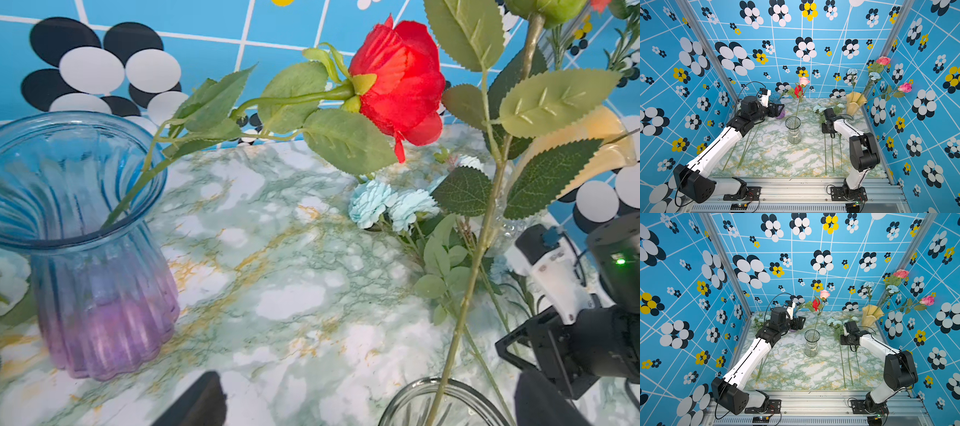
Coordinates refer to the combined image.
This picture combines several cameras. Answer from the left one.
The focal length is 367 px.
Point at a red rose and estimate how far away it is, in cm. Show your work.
Location: (400, 90)
Edge pixels: (360, 99), (443, 76)
Size in pixels = sqrt((443 - 360)^2 + (99 - 76)^2) = 86 px
True size ≈ 5.0 cm
Distance = focal length * true size / size in pixels = 367 * 5.0 / 86 = 21.3 cm
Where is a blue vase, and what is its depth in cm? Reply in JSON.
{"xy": [76, 242], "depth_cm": 20.0}
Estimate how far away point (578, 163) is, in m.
0.169
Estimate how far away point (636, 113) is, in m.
0.659
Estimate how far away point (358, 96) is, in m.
0.220
